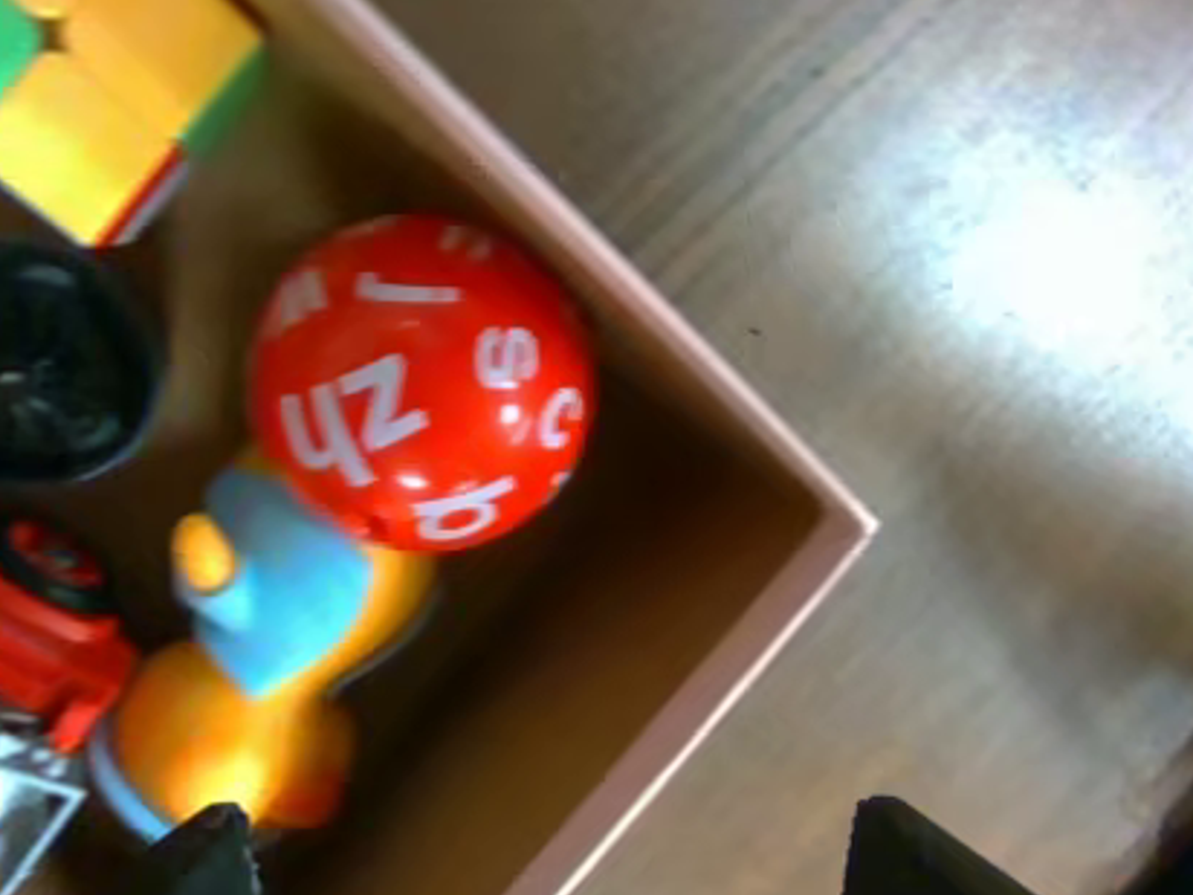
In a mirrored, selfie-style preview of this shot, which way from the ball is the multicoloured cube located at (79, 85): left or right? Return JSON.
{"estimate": "right"}

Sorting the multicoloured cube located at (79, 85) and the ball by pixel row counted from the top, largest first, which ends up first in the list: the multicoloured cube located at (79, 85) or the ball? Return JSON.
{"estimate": "the ball"}

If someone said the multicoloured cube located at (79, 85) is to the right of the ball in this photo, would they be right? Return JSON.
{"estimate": "no"}

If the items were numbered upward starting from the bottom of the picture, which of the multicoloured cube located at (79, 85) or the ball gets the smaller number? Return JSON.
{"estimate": "the ball"}

